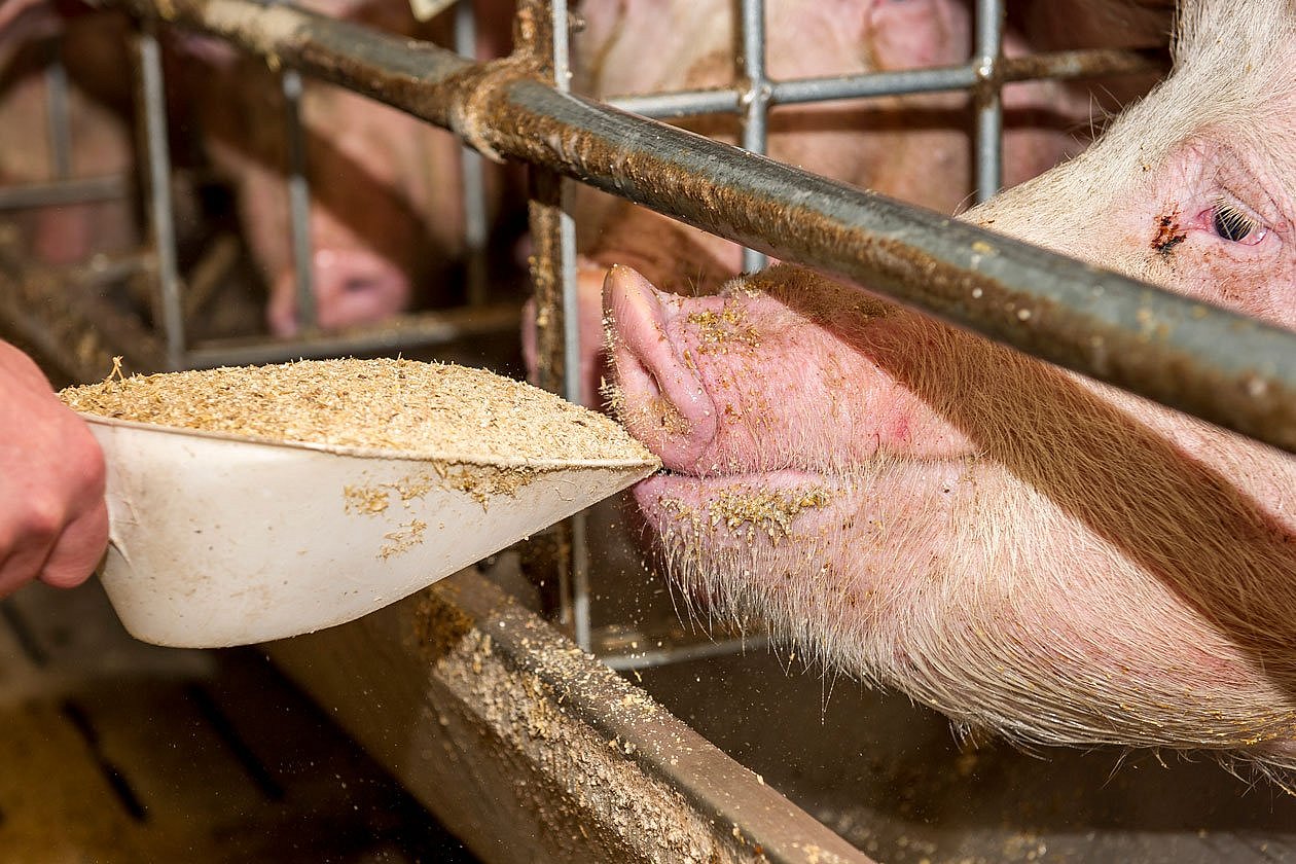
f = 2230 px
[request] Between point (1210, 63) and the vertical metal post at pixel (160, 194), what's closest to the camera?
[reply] point (1210, 63)
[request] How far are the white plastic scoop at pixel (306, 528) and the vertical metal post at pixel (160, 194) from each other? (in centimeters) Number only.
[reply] 81.3
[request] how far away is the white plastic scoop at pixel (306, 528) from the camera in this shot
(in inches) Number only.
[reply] 30.8
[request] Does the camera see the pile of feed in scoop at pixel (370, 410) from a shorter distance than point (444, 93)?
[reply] yes
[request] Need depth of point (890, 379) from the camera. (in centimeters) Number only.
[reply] 87.2
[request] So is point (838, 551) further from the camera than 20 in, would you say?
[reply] yes
